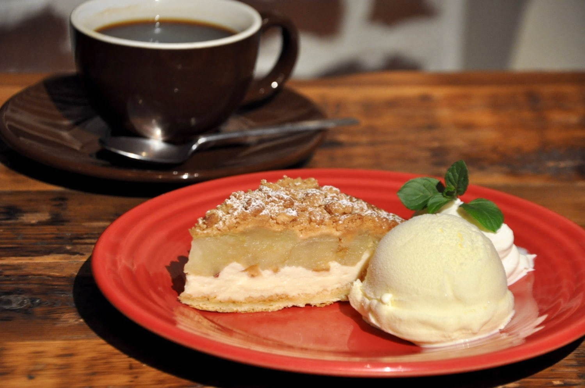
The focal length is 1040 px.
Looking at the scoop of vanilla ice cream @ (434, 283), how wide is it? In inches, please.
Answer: ~2.3 inches
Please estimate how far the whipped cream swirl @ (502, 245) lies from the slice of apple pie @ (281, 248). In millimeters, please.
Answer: ~92 millimeters
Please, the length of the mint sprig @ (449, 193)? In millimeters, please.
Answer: ~44 millimeters
